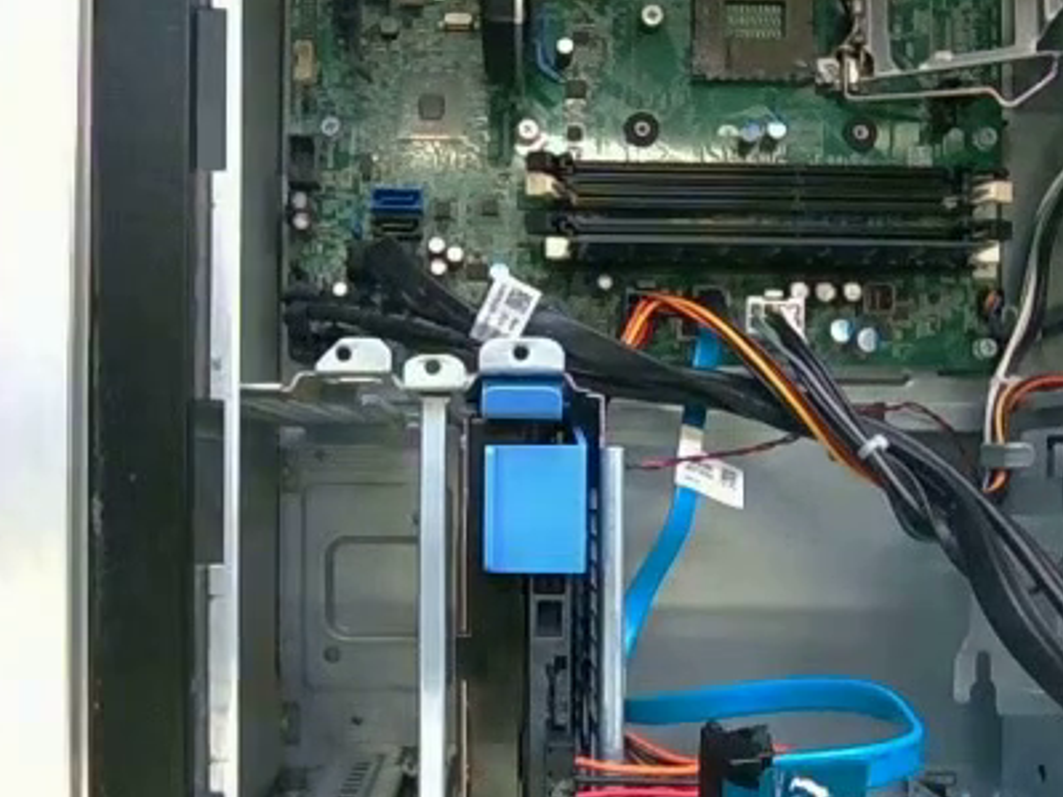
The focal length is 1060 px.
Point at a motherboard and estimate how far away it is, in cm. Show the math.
Location: (574, 65)
Opposite edges: (291, 90), (997, 100)
Apparent size = √((997 - 291)² + (100 - 90)²) = 706 px
True size ≈ 24.0 cm
Distance from the camera = focal length · true size / apparent size = 1060 · 24.0 / 706 = 36.0 cm
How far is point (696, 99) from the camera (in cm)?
35.8
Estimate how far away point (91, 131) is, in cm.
19.7
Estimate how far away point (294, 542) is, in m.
0.369
